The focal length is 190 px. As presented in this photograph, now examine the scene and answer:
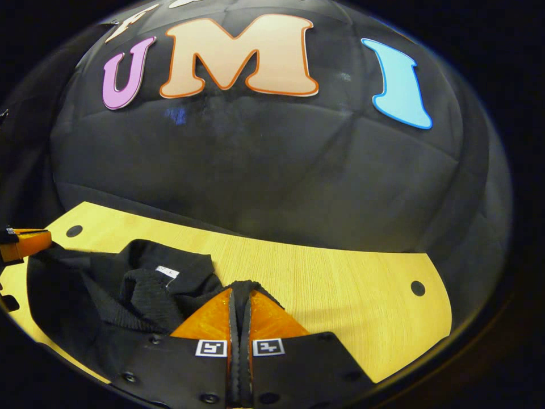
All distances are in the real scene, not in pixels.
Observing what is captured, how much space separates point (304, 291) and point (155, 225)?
1.115ft

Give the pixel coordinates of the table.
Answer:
(344,284)

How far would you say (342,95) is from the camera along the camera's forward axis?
1.022 ft

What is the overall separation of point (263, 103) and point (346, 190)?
268 mm

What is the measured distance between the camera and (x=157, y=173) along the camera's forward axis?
1.394 feet

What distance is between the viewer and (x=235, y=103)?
0.341 metres

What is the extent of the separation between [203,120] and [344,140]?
0.303m

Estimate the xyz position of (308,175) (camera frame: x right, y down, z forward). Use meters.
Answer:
(0.077, -0.069, 0.387)

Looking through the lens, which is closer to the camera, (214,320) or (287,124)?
(214,320)

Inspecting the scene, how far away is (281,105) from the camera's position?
337 millimetres

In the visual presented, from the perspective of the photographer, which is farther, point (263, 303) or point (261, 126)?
point (261, 126)

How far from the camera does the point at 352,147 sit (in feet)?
1.155

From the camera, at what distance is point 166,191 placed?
1.454 feet

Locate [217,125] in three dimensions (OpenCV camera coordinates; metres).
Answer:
(-0.111, -0.199, 0.366)

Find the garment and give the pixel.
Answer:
(105, 295)

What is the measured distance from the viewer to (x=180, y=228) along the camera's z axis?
14.23 inches

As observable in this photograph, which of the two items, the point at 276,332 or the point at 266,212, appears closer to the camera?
the point at 276,332

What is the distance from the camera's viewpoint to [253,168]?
0.398 metres

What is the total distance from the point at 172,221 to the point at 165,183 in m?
0.127
